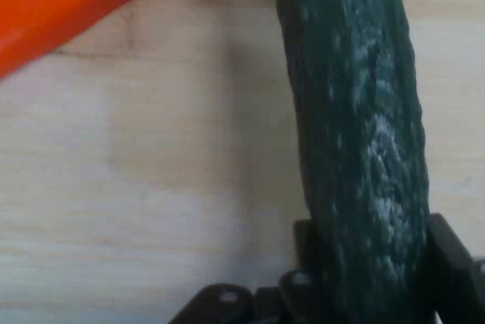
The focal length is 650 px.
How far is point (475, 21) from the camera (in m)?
0.267
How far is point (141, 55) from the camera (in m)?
0.255
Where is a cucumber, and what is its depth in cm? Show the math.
Position in the image: (342, 14)
Edges: (297, 129), (421, 111)
Size in pixels = √((421 − 297)² + (129 − 111)²) = 125 px
Real size ≈ 3.3 cm
Depth = focal length × real size / size in pixels = 650 × 3.3 / 125 = 17.2 cm
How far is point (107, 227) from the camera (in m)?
0.245
